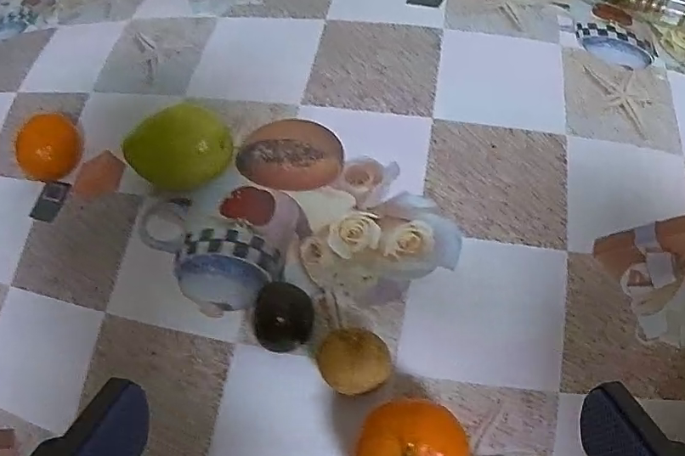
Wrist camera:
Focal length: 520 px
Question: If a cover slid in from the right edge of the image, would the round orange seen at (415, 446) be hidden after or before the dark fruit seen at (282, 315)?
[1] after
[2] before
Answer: [2] before

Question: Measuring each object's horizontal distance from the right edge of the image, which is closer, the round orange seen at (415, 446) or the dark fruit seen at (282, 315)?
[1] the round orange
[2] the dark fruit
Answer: [1] the round orange

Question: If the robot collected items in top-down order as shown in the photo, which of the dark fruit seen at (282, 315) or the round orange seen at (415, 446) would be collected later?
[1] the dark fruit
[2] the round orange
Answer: [2] the round orange

